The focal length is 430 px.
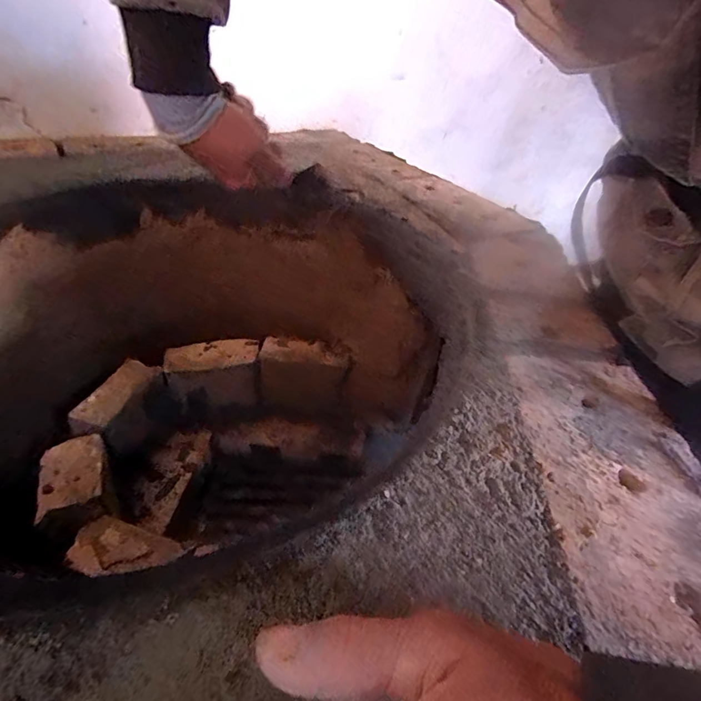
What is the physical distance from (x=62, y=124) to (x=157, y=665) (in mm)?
861

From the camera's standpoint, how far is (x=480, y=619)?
0.615ft

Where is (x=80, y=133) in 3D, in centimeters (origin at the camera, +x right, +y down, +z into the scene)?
(-46.5, -37.3, 73.4)

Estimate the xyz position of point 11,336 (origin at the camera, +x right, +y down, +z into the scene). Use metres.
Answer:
(-0.438, -0.018, 0.553)

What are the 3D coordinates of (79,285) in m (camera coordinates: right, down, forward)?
(-0.388, -0.093, 0.611)

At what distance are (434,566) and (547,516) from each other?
73mm

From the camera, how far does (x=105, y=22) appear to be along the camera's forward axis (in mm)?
708

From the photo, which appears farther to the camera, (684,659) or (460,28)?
(460,28)

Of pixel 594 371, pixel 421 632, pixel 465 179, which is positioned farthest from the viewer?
pixel 465 179

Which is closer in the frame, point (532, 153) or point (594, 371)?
point (594, 371)

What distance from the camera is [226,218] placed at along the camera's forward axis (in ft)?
2.033

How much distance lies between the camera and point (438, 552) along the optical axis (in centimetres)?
21.1

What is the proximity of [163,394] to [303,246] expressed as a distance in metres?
0.292

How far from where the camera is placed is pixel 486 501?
9.31 inches

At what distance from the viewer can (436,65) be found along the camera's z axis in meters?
1.065

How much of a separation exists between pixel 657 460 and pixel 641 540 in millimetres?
67

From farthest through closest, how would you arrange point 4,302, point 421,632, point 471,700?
1. point 4,302
2. point 421,632
3. point 471,700

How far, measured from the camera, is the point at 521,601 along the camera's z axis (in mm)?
196

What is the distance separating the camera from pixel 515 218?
576 millimetres

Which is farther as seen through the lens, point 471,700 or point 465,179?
point 465,179

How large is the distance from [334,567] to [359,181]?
0.627m

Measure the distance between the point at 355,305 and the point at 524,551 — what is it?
43.4 centimetres

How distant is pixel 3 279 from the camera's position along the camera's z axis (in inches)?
20.79
